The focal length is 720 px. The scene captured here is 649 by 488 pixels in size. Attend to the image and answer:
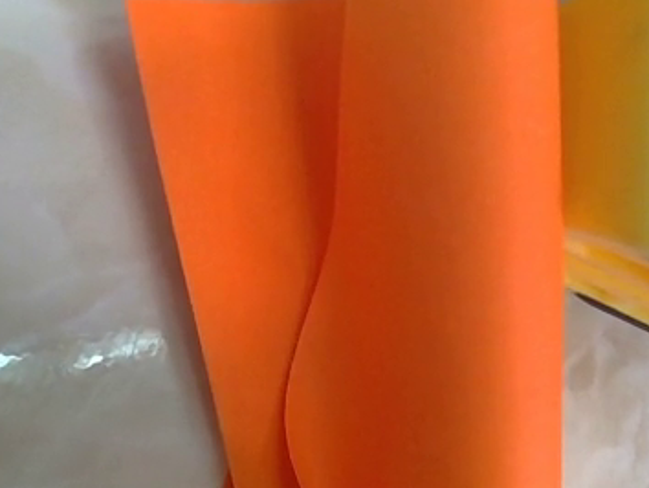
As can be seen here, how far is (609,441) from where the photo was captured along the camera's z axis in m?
0.14

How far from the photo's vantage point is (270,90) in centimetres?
9.2

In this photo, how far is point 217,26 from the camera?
91 millimetres

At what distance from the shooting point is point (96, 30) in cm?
8.5

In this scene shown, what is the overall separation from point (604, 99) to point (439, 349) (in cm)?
3.2

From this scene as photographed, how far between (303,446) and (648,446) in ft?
0.29

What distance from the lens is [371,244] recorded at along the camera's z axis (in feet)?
0.27

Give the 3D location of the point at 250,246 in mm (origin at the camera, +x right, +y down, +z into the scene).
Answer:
(-9, 0, 89)

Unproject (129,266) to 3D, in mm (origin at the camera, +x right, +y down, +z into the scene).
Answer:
(-23, 3, 84)

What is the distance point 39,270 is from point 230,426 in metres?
0.03

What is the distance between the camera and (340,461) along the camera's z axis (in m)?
0.09

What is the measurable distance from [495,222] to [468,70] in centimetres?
1.5

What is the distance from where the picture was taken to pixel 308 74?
0.09 meters

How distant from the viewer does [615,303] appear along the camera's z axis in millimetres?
110

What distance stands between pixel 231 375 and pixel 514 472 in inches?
1.37

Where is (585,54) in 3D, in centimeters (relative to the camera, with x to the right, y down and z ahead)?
(2.9, -2.1, 8.3)

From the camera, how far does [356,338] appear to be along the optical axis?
3.33 inches
